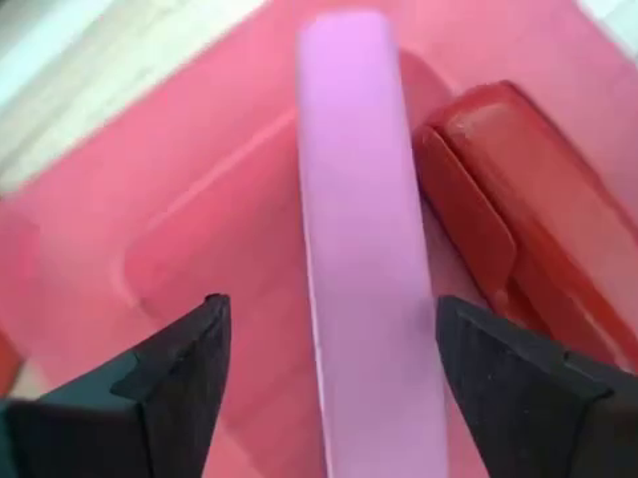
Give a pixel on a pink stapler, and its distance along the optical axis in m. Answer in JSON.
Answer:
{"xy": [355, 239], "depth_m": 0.115}

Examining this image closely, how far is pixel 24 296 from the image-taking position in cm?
15.6

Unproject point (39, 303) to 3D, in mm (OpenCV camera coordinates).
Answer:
(-107, 25, 157)

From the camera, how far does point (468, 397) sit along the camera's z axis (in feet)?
0.30

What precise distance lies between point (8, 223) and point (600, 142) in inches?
9.00

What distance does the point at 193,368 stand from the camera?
2.96 inches

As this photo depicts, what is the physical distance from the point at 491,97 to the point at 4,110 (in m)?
0.20

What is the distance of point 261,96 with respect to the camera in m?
0.17

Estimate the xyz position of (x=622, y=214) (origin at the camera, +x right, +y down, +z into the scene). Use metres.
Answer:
(0.085, -0.007, 0.124)

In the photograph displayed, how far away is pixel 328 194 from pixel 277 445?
0.11 metres

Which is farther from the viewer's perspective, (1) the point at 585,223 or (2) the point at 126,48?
(2) the point at 126,48

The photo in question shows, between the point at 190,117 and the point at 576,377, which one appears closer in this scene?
the point at 576,377

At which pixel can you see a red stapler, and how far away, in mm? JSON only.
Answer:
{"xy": [548, 239], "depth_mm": 129}

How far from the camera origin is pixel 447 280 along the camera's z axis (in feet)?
0.57

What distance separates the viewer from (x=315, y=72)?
0.12 metres

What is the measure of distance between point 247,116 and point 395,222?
3.15 inches

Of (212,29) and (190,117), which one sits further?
(212,29)

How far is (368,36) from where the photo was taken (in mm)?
126

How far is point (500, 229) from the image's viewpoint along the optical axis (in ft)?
0.45
